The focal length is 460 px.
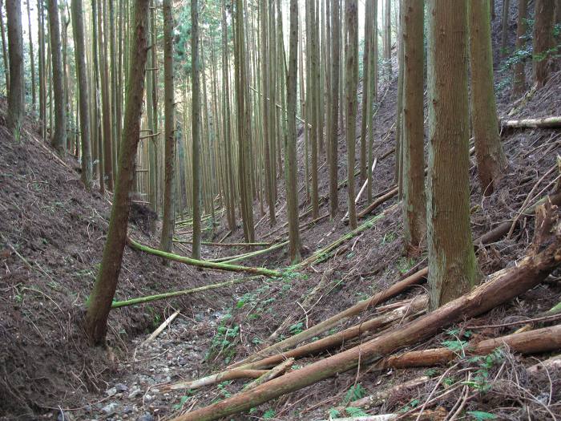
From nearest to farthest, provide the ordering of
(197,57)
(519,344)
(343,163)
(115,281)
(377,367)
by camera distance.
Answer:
(519,344) < (377,367) < (115,281) < (197,57) < (343,163)

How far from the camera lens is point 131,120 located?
15.6ft

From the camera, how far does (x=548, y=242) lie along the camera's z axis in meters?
2.78

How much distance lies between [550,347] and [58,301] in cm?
469

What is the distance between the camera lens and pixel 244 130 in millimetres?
10523

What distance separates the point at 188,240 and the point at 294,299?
8.81m

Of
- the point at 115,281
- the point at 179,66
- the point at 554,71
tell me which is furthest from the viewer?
the point at 179,66

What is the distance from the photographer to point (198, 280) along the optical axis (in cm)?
849

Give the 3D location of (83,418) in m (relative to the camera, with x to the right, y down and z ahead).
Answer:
(-1.79, 1.89, 4.14)

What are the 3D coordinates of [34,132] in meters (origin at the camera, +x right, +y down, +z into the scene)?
(-4.91, -1.55, 9.08)

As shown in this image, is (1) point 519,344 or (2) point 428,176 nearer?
(1) point 519,344

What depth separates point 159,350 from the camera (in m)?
5.79

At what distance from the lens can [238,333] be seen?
5758mm

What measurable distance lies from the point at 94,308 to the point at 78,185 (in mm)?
3693

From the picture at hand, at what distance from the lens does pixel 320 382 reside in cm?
347

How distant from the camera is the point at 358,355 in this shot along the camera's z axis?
3207mm

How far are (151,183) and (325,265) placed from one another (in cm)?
670

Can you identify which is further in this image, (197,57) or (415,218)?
(197,57)

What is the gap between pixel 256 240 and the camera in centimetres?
1262

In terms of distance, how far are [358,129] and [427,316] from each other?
1269cm

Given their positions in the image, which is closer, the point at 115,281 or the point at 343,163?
the point at 115,281

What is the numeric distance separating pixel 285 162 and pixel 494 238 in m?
5.61

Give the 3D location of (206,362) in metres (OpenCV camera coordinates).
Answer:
(-0.88, 1.80, 5.41)
